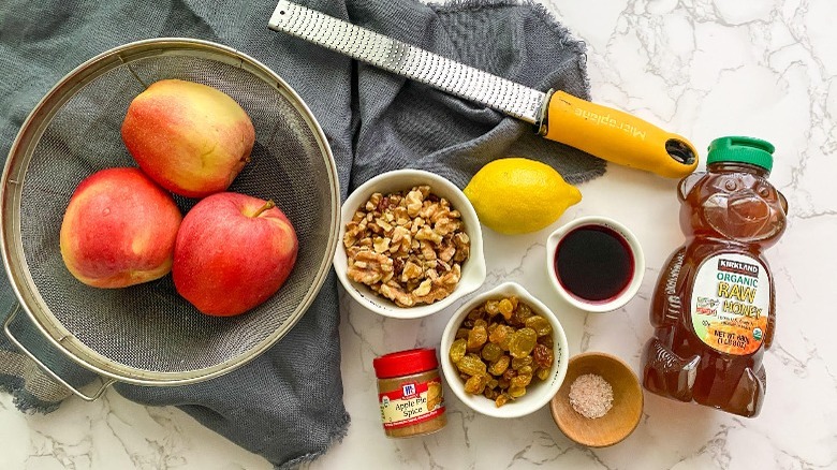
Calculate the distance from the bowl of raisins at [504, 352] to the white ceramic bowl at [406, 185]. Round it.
Approximately 13 cm.
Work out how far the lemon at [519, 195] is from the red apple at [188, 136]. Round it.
Approximately 22 cm.
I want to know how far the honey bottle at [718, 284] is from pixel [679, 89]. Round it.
Approximately 15 cm.
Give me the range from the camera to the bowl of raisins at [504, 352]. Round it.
Approximately 75 cm.
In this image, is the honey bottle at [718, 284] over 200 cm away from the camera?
No.
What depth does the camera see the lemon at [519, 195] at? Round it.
Approximately 73 cm.
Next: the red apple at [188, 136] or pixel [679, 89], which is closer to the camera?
The red apple at [188, 136].
